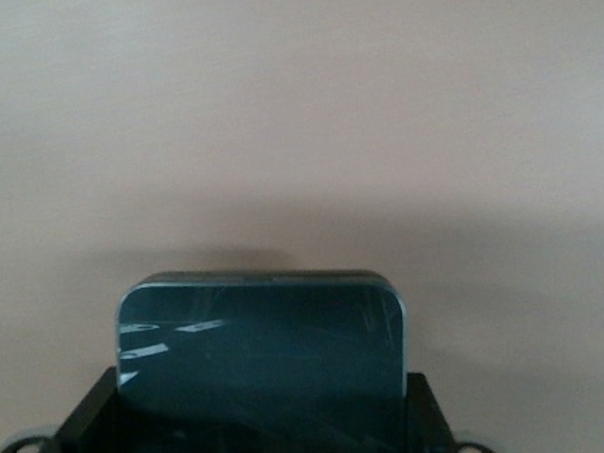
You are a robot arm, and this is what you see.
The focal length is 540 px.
I'm trying to figure out if the black phone at (262,394) or the point at (55,177) is closer to the camera. Which?
black phone at (262,394)
I'm trying to figure out if the point at (334,302) or the point at (245,154) is closer to the camera. Which?
point at (334,302)
Is the point at (450,174) less than 20in from the camera? Return a boolean.
True
Would the point at (593,431) be more than 3.7in from the camera in this shot? Return a boolean.
True
Report the point-to-point distance between the point at (245,154) and the black phone at (262,394). I need it in inches. No need to be exact. Number only.
3
